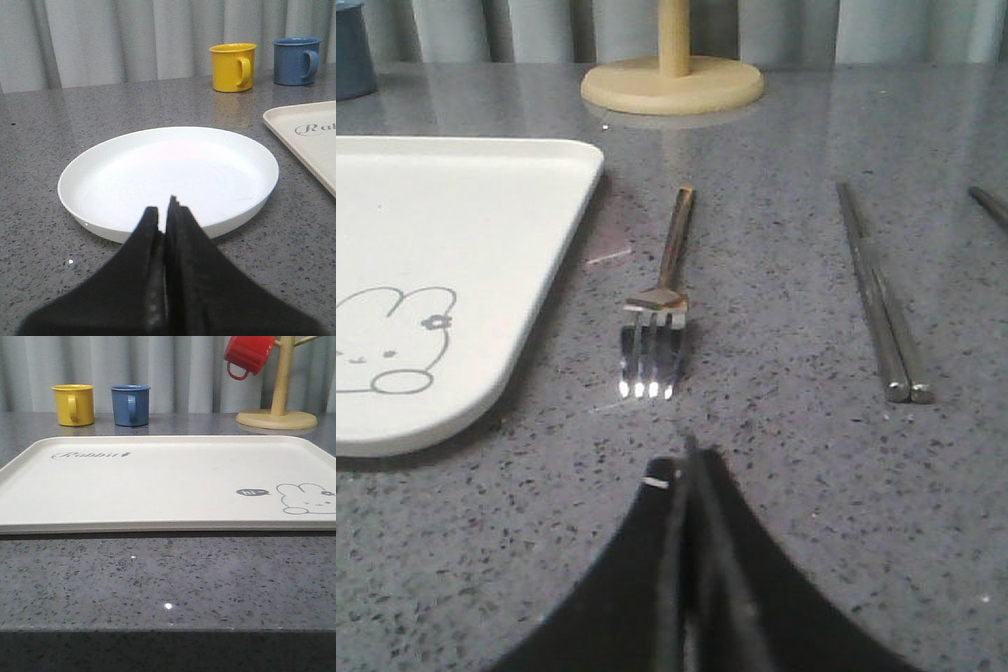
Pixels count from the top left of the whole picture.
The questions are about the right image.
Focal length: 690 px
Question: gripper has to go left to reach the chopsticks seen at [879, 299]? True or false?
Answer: false

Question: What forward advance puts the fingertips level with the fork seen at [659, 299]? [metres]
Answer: 0.132 metres

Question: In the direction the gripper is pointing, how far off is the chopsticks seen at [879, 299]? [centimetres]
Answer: 16.2 centimetres

